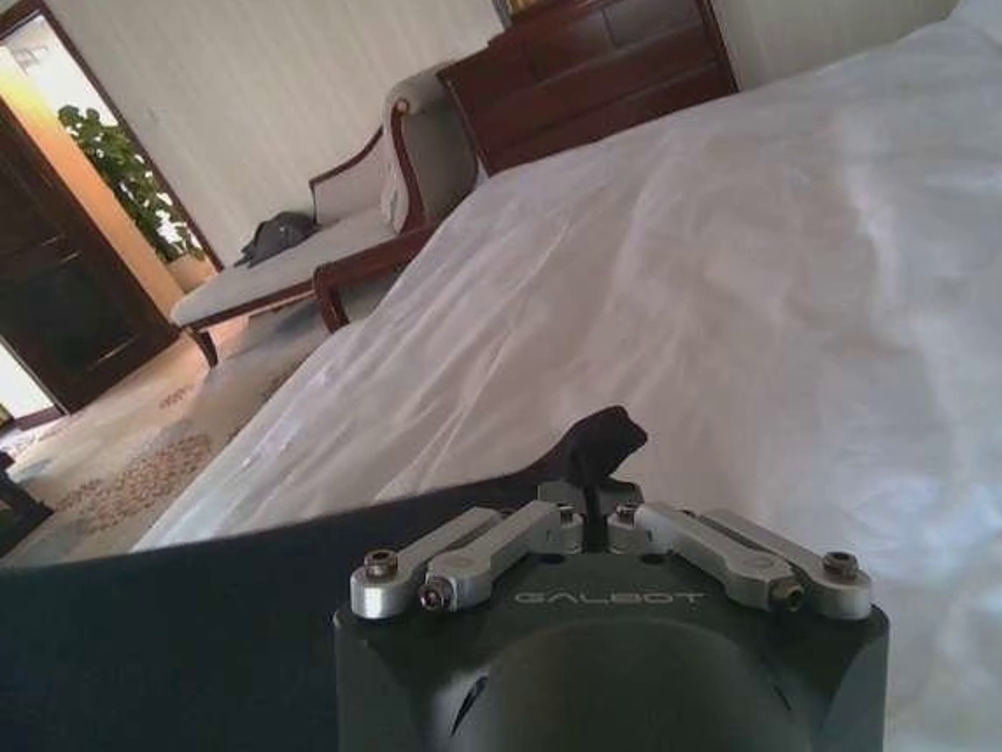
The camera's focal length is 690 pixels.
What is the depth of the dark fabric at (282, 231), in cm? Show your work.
True size ~ 44.9 cm
Endpoints: (242, 252), (311, 217)
Apparent size = sqrt((311 - 242)**2 + (252 - 217)**2) = 77 px
Depth = focal length * true size / apparent size = 690 * 44.9 / 77 = 402.4 cm
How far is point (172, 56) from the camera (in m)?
3.710
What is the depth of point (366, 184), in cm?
366.3
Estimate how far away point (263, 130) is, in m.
3.816
